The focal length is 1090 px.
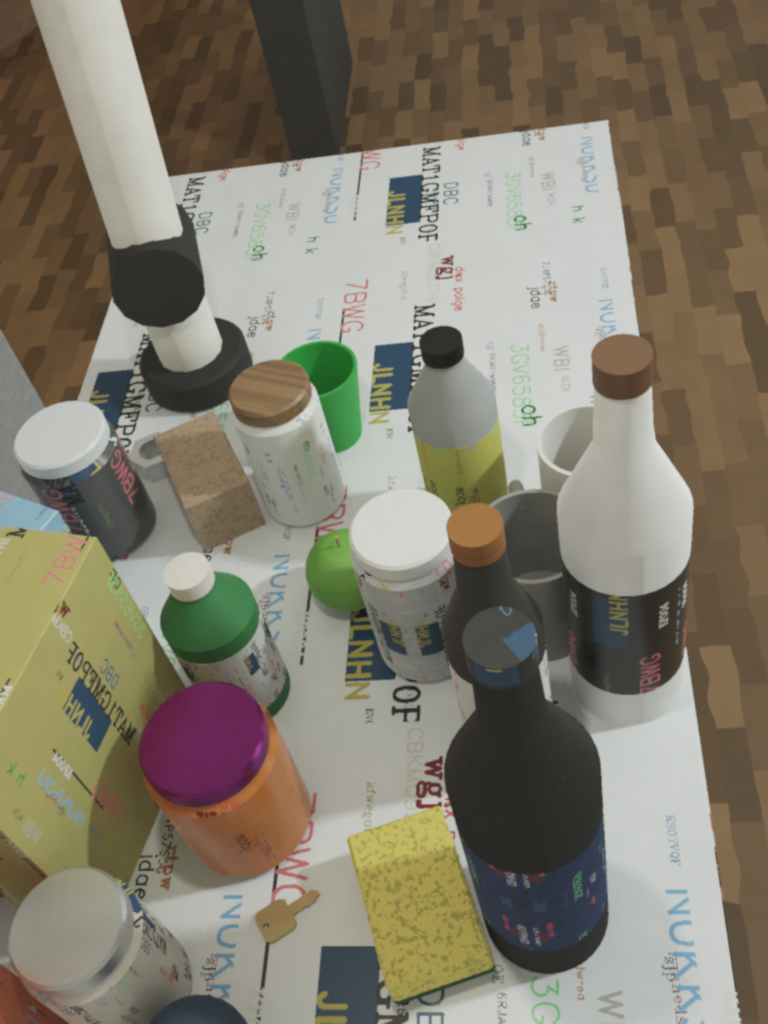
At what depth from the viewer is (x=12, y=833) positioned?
59.6cm

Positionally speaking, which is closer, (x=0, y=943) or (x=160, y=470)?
(x=0, y=943)

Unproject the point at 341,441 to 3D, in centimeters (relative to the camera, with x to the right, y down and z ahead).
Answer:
(-3.7, -6.1, 93.9)

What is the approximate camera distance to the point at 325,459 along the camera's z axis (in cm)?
86.1

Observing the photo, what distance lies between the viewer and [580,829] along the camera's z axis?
0.511 m

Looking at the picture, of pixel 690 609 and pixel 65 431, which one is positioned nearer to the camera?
pixel 65 431

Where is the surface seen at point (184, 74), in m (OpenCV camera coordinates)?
(-0.519, -1.137, 2.828)

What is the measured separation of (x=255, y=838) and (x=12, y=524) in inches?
11.53

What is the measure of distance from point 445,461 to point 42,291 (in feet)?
5.739

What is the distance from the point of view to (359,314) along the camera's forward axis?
1.069 m

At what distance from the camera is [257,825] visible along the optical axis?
666 millimetres

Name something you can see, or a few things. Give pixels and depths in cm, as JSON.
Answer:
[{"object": "key", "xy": [282, 916], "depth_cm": 68.8}]

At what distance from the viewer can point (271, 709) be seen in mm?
782

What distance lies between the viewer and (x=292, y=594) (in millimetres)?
858

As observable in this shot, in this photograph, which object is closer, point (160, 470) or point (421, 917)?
point (421, 917)

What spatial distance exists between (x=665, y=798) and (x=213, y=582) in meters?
0.322

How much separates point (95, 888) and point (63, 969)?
44mm

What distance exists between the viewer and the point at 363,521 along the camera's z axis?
2.339ft
